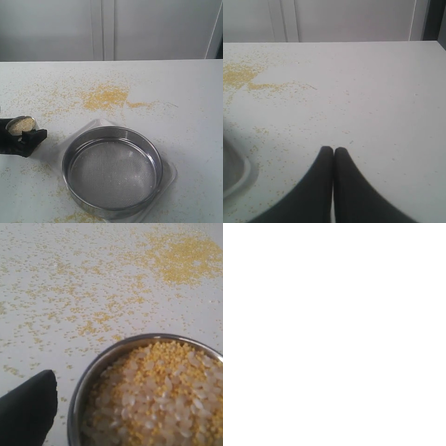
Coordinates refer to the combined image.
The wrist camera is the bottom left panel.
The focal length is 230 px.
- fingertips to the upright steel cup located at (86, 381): 4.0cm
